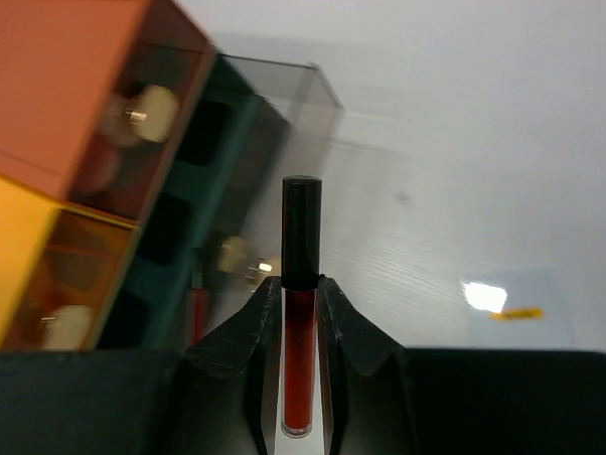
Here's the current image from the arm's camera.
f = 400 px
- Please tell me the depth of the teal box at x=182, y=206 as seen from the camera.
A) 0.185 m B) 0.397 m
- B
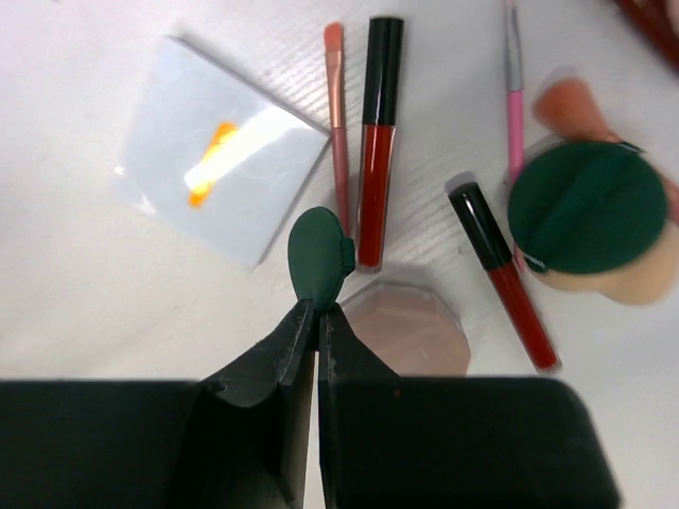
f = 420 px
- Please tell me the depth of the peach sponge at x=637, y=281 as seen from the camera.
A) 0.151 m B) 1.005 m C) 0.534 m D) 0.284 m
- A
